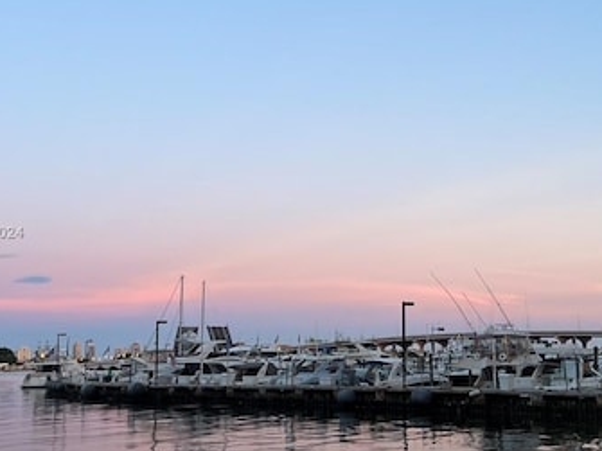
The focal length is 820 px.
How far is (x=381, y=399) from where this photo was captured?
7894 cm

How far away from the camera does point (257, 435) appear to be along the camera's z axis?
5848cm

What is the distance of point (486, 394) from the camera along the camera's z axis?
6920cm

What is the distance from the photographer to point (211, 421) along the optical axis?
240ft

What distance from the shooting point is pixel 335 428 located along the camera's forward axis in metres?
63.7

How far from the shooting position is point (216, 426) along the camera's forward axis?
67.2m

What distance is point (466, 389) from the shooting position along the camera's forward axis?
242ft

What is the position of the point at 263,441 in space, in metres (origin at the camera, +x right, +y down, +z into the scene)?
(-2.43, 14.33, 54.58)

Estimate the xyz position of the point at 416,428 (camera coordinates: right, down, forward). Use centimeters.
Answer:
(869, 1535, 6114)

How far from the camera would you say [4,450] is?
171 ft

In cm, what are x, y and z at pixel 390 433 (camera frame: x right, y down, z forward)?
(641, 1485, 5776)

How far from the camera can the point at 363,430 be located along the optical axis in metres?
61.5

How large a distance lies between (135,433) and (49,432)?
763 cm
